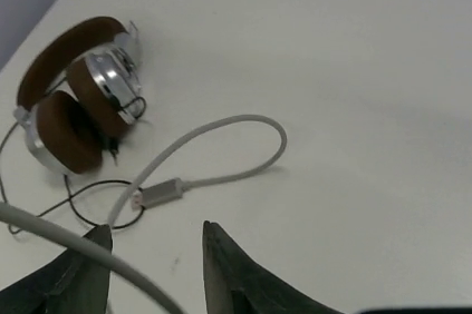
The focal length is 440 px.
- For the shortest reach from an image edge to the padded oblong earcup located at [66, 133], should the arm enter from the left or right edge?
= left
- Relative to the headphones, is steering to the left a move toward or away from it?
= toward
